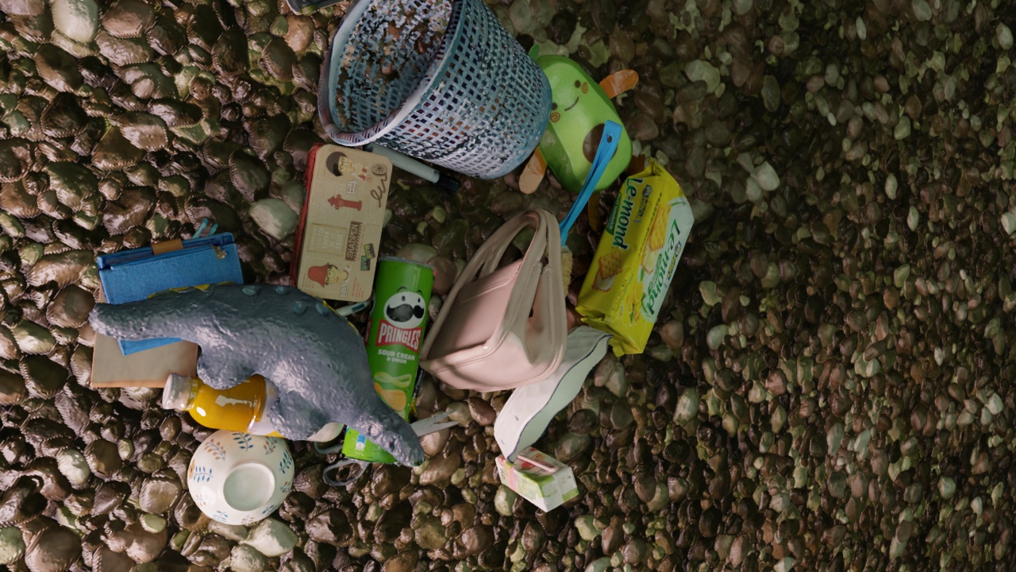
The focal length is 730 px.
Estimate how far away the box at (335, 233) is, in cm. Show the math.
Edges: (352, 148), (327, 299)
Physical span across the line of sight ~ 17.4 cm
Span in pixels = sqrt((352 - 327)**2 + (299 - 148)**2) = 153 px
Depth = focal length * physical span / span in pixels = 730 * 17.4 / 153 = 83.0 cm
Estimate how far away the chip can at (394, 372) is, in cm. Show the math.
Edges: (410, 260), (371, 462)
Physical span across the line of sight ~ 24.0 cm
Span in pixels = sqrt((410 - 371)**2 + (462 - 260)**2) = 206 px
Depth = focal length * physical span / span in pixels = 730 * 24.0 / 206 = 85.0 cm
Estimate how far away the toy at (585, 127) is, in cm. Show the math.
Edges: (534, 45), (534, 192)
Physical span across the line of sight ~ 19.1 cm
Span in pixels = 192 - 45 = 147 px
Depth = focal length * physical span / span in pixels = 730 * 19.1 / 147 = 94.9 cm
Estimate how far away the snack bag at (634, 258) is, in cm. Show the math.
Edges: (674, 178), (610, 343)
Physical span across the line of sight ~ 24.1 cm
Span in pixels = sqrt((674 - 610)**2 + (343 - 178)**2) = 177 px
Depth = focal length * physical span / span in pixels = 730 * 24.1 / 177 = 99.4 cm
